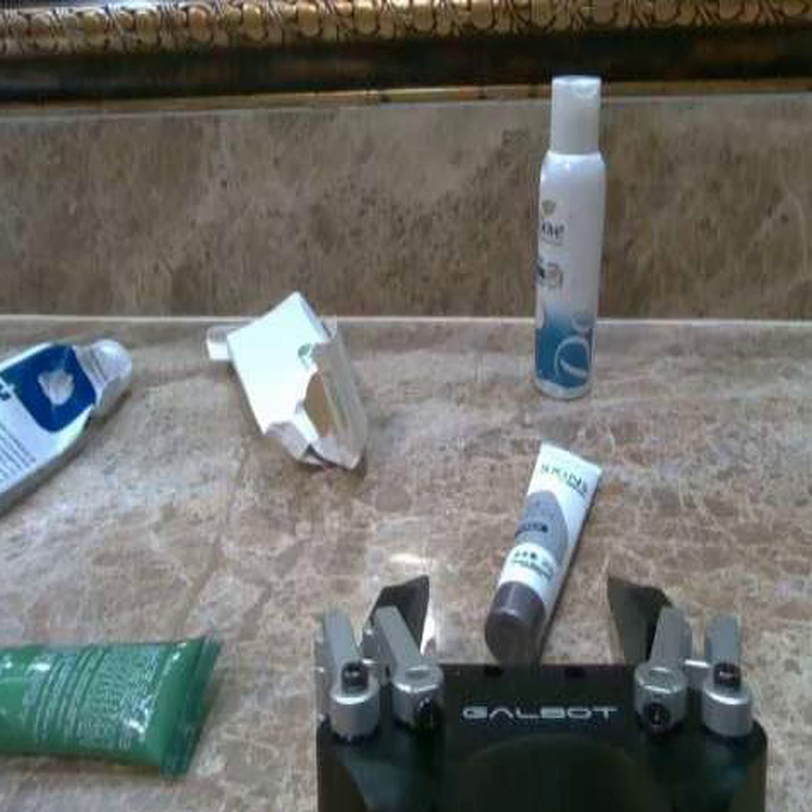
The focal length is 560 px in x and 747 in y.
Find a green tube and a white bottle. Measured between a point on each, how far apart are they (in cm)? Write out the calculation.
Green tube: pixel (113, 701), depth ≈ 18.7 cm
White bottle: pixel (573, 171), depth ≈ 30.7 cm
Difference in the image plane ≈ 24.6 cm
Depth difference = 30.7 - 18.7 = 12.0 cm
Distance = sqrt(difference in the image plane^2 + depth difference^2) = sqrt(24.6^2 + 12.0^2) = 27.4 cm
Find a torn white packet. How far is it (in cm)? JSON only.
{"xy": [288, 358], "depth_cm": 33.2}
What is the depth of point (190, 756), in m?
0.191
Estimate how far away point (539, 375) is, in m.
0.355
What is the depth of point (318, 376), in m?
0.283
